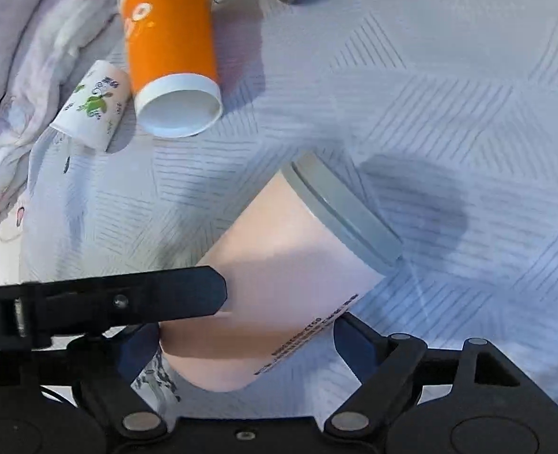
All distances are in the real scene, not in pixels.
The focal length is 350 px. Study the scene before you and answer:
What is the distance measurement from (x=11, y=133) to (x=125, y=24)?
367mm

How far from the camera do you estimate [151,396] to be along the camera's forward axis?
0.228 m

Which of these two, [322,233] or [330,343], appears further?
[330,343]

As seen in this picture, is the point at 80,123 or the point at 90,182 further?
the point at 90,182

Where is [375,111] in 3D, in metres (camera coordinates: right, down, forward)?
(0.053, -0.063, 0.181)

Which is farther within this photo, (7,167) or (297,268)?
(7,167)

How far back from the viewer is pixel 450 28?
16.3 centimetres

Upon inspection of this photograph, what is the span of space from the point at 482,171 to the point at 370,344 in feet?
0.341

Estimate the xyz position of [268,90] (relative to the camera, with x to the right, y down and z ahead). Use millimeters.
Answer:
(-6, -92, 225)

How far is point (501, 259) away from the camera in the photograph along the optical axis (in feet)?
0.447

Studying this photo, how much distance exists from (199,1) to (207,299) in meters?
0.235

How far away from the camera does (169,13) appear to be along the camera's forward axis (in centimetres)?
21.0

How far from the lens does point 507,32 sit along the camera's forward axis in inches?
5.67

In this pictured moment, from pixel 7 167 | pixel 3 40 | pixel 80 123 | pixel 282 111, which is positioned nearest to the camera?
pixel 282 111

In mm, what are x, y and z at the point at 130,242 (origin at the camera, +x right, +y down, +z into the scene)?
(-122, 13, 270)

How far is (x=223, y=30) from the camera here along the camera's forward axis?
267 millimetres

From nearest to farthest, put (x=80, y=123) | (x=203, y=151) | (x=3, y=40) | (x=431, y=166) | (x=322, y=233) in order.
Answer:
(x=322, y=233) → (x=431, y=166) → (x=203, y=151) → (x=80, y=123) → (x=3, y=40)

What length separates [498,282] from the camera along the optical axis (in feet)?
0.448

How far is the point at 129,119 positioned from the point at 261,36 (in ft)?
0.521

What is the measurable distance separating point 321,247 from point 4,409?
91mm

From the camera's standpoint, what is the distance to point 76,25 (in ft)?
1.078

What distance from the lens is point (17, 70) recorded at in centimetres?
35.9

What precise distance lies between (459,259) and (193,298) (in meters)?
0.117
